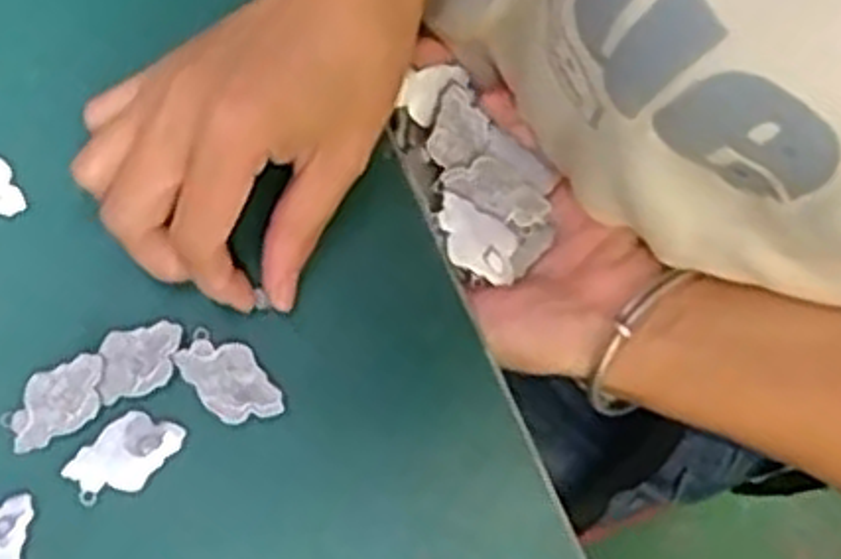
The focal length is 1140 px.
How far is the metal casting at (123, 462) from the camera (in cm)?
36.8
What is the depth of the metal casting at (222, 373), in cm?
37.3
